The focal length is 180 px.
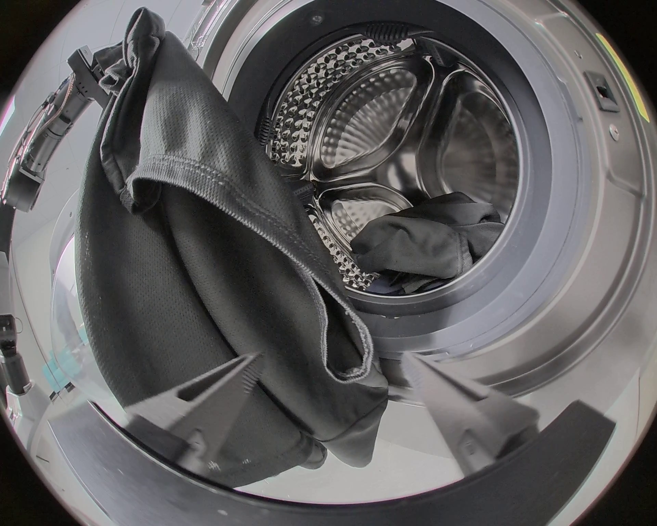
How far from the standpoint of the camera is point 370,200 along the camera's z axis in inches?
15.34

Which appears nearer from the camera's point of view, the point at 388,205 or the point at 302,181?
the point at 388,205

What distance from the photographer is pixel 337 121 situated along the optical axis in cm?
36.7

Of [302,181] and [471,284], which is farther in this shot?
[302,181]

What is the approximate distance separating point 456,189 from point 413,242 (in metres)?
0.181

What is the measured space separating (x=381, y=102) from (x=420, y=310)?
1.329ft

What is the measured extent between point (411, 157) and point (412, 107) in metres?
0.103

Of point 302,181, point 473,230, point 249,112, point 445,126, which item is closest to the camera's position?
point 249,112

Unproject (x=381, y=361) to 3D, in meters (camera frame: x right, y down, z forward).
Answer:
(0.051, 0.097, 0.155)

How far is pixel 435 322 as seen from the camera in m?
0.130

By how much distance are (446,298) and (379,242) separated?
11.1cm

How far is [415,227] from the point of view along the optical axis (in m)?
0.205

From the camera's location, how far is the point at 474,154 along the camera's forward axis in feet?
0.751

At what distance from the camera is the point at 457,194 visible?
23.6cm

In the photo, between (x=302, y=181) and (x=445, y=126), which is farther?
(x=302, y=181)

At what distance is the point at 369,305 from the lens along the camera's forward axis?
0.704 ft

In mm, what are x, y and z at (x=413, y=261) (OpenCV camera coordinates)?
(96, -1, 191)

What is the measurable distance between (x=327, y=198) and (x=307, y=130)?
0.183 m

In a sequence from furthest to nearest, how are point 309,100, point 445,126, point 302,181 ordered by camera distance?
point 302,181
point 309,100
point 445,126

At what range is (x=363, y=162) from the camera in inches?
14.13

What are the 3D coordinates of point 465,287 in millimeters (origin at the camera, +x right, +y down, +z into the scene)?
(126, 23, 138)

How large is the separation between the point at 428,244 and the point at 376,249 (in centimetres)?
6.4

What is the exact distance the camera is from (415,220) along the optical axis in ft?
0.693
